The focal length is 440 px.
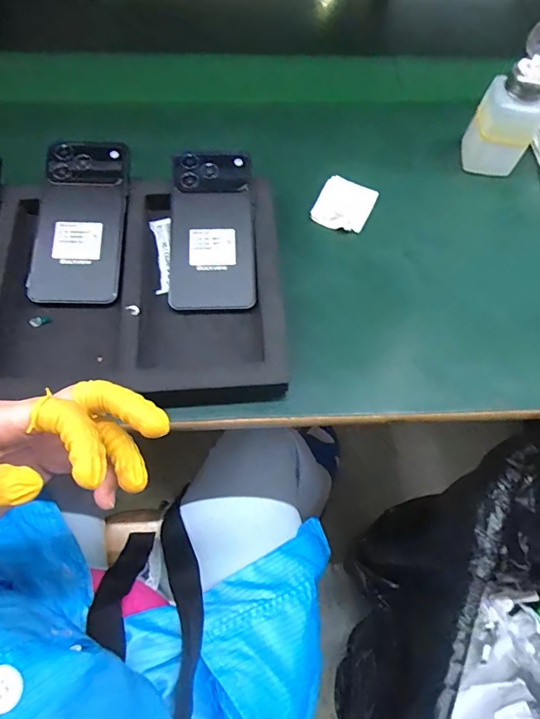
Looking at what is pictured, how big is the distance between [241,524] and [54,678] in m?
0.29

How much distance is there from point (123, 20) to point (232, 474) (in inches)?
32.60

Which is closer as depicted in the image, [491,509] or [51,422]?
[51,422]

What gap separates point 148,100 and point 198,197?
0.21 meters

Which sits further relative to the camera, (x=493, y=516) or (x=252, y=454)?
(x=252, y=454)

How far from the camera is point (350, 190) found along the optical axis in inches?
18.04

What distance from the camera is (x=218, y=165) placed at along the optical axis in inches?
16.68

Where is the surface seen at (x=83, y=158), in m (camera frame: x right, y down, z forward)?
(-0.177, -0.191, 0.421)

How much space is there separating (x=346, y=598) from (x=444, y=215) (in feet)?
2.60

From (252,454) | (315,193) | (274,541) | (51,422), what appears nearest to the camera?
(51,422)

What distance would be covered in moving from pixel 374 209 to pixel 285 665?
1.496 ft

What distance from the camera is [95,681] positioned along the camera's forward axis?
9.76 inches

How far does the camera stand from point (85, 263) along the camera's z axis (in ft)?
1.31

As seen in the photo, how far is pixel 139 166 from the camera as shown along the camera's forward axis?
1.444 feet

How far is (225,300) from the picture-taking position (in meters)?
0.40

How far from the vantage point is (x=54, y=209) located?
0.41m

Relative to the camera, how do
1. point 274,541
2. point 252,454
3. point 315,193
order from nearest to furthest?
point 315,193, point 274,541, point 252,454

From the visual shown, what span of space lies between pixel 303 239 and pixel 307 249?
0.46 inches

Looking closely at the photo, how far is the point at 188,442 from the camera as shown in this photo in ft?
2.10

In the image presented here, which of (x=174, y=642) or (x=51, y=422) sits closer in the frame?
(x=51, y=422)

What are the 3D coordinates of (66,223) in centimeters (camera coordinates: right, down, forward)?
(-18.4, -12.3, 40.1)

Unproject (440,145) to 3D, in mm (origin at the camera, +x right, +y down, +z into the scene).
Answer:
(191, -241, 498)

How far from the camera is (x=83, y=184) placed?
0.42 metres
